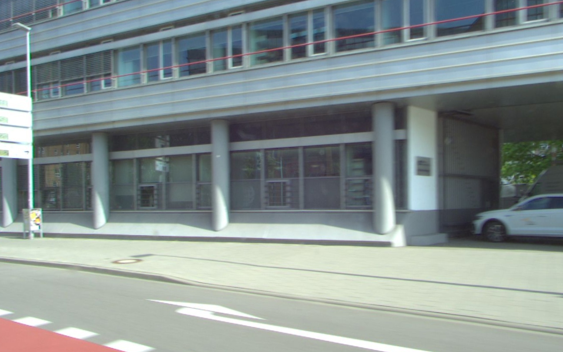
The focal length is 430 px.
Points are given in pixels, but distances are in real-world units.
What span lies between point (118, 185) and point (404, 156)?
12.2 m

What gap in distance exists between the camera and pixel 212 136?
53.2 ft

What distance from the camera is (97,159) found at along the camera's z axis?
18.1 metres

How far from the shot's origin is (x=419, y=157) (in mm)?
13987

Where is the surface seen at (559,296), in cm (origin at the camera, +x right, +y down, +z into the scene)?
(454, 189, 681)

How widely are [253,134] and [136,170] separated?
221 inches

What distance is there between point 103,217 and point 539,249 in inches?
632

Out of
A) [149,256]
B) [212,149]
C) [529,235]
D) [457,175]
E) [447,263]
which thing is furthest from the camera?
[212,149]

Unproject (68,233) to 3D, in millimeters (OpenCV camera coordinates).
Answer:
(-9258, 2413, 18560)

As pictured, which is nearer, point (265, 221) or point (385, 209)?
point (385, 209)

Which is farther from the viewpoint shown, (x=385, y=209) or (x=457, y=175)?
(x=457, y=175)

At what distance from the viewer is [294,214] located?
14901mm

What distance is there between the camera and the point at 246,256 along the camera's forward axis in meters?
11.4

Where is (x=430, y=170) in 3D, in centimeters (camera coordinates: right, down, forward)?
(504, -16, 1438)

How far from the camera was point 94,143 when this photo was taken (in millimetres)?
18241

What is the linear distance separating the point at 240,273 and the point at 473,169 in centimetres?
1108

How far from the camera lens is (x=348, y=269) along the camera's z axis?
949 centimetres

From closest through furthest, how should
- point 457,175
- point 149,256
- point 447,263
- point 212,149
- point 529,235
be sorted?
point 447,263
point 149,256
point 529,235
point 457,175
point 212,149

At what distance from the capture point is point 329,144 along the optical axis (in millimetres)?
14552

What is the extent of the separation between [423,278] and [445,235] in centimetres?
606

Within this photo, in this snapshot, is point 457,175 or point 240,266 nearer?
point 240,266

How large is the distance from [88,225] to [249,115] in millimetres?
8859

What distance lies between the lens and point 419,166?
13991 mm
